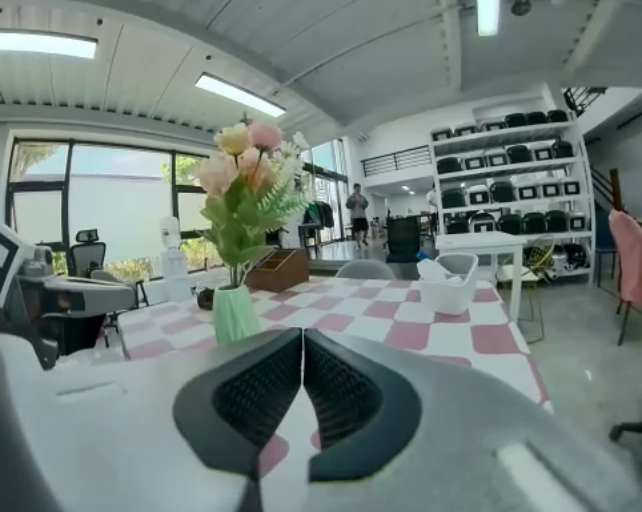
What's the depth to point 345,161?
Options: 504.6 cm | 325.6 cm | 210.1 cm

504.6 cm

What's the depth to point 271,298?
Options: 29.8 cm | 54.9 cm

54.9 cm

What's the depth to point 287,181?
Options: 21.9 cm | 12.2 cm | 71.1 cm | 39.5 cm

21.9 cm

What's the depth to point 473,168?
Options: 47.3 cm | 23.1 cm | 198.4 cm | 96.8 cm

198.4 cm

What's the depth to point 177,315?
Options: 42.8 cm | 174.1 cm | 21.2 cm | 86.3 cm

42.8 cm

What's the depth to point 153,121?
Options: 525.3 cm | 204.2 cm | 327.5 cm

204.2 cm

